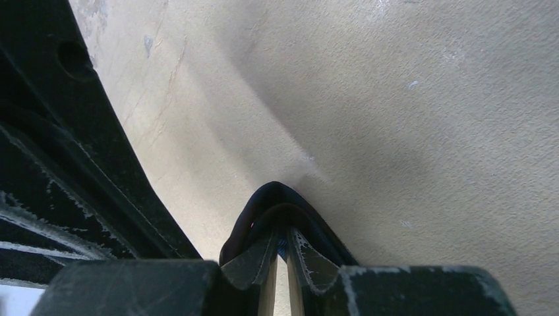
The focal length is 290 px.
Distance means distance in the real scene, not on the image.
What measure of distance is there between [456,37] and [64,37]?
0.115 m

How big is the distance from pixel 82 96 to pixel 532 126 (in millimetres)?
128

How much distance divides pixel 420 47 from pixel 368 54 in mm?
20

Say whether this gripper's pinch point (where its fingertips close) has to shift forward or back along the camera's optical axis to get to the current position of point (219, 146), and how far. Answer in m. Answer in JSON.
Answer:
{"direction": "forward", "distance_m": 0.049}

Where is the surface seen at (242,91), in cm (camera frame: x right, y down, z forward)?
(-2.5, -4.2, 17.2)

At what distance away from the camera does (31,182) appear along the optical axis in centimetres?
6.1

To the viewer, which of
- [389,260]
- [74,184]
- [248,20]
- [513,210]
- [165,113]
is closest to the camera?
[74,184]

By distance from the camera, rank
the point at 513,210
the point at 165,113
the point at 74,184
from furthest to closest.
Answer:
the point at 165,113
the point at 513,210
the point at 74,184

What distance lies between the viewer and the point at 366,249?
0.429ft

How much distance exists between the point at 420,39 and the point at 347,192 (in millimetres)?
69

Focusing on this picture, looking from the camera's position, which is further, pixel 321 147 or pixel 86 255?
pixel 321 147

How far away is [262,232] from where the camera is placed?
13.5cm

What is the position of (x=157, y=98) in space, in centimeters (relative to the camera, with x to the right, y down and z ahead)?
(-10.9, -5.5, 24.6)

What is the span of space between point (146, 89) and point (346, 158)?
0.211 metres

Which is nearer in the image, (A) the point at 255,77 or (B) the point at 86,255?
(B) the point at 86,255

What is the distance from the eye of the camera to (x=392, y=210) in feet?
0.393

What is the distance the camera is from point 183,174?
0.768ft

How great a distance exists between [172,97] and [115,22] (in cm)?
13.6

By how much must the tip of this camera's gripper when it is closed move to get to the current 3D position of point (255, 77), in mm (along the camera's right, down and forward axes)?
(-14, -84, 17)

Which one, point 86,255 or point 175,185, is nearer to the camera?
point 86,255

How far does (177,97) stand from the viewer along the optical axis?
22.4cm

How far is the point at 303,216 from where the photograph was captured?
144 mm

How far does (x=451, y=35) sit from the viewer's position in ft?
0.318

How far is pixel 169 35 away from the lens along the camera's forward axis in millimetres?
219

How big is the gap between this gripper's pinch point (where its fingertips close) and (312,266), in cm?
5.9

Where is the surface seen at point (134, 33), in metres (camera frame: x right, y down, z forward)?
(-0.137, -0.118, 0.260)

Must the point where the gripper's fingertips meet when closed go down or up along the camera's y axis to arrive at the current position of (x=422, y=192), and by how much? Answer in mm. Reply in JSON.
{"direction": "up", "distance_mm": 24}
